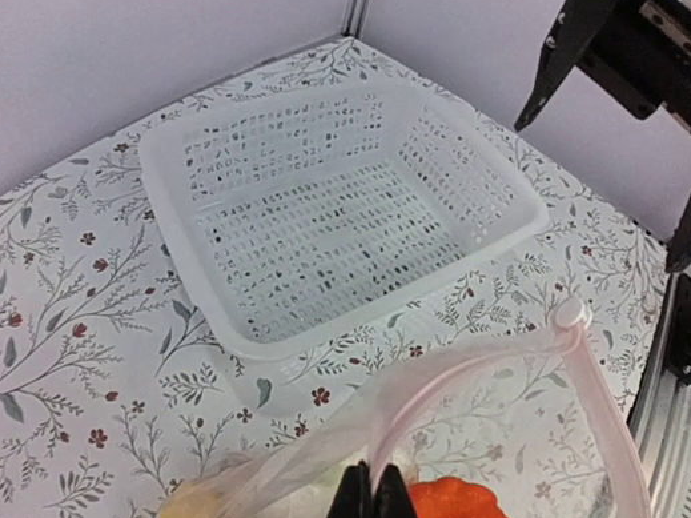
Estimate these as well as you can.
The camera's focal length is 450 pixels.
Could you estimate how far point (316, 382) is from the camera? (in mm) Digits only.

393

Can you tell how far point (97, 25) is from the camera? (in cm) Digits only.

42.8

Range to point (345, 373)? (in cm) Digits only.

40.3

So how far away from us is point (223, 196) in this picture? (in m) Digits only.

0.487

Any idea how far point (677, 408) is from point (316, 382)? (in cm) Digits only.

43.8

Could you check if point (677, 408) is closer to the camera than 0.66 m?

Yes.

